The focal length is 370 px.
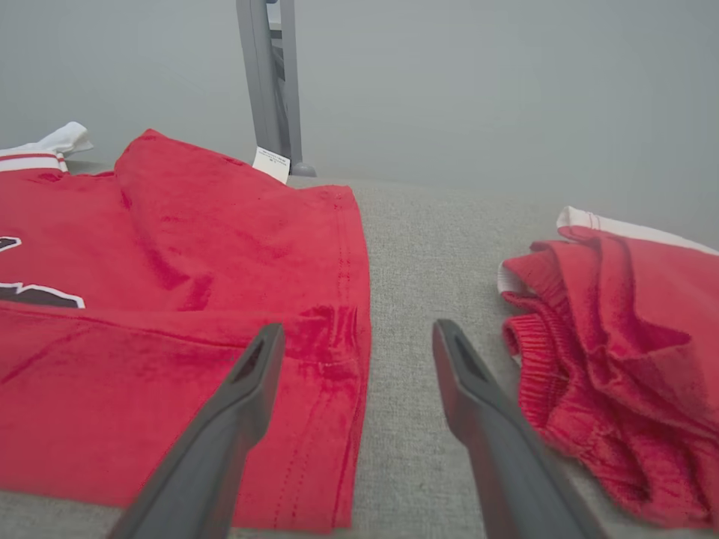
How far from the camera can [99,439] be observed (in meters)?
0.127

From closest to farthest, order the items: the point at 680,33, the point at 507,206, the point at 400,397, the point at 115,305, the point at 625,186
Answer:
the point at 400,397, the point at 115,305, the point at 507,206, the point at 680,33, the point at 625,186

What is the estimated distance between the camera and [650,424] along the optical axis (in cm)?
12.7

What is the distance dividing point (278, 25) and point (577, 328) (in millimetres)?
527

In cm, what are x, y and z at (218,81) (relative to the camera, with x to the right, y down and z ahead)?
(-20.0, -26.4, 53.8)

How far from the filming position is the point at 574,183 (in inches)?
22.58

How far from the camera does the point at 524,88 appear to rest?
507 millimetres

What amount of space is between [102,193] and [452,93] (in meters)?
0.442

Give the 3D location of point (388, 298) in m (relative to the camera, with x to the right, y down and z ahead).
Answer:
(0.015, 0.016, 0.201)

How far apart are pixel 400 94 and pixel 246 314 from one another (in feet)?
1.519

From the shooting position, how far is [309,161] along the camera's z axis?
0.597 m

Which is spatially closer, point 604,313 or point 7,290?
point 604,313

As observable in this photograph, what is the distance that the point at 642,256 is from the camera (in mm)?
151

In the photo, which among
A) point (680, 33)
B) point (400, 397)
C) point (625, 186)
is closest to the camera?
point (400, 397)

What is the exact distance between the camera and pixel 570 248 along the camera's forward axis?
0.167 meters

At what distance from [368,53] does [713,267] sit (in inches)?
17.94

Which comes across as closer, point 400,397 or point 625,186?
point 400,397

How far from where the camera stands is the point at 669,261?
17.8 cm

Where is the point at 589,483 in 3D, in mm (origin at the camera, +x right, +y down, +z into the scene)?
(87, 81, 133)

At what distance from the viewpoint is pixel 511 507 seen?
58 mm

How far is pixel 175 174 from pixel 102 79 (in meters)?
0.460

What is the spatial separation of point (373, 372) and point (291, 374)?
0.036m

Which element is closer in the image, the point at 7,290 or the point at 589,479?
the point at 589,479
